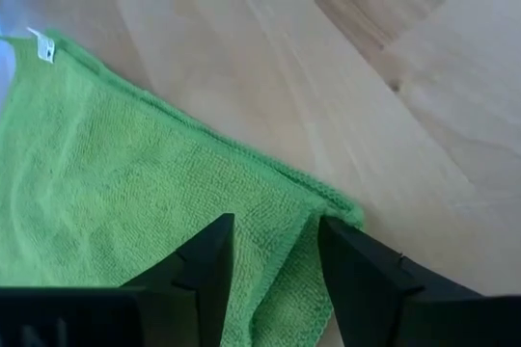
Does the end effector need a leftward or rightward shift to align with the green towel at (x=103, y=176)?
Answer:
Left.
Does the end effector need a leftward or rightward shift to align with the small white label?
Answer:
Left.
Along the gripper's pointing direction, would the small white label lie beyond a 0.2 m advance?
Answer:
Nope.
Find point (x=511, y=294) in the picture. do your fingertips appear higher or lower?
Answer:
Higher.
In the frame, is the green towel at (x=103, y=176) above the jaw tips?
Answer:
Yep.
